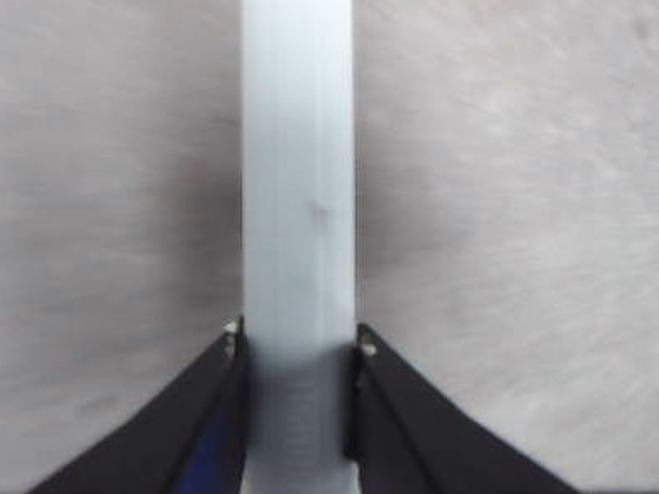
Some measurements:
How much depth separates the spot at 376,403 from the spot at 391,97? It's 224 millimetres deeper.
Length of the straight line joining the cup brush at 296,97 and the spot at 391,97? Roughly 227 millimetres.
Range to the cup brush at 296,97? 112 millimetres or so.
closest to cam between the spot at 251,488 and the spot at 150,120? The spot at 251,488, by the look of it.
Say the depth of the spot at 55,49. Close to 325 millimetres.
How far does the spot at 251,488 sit from the spot at 287,256? Best guess: 38 millimetres.
What's the distance from my viewpoint to the spot at 324,341? 117 millimetres, roughly.
From the camera's point of view, is the spot at 287,256 more than 300 millimetres away? No.
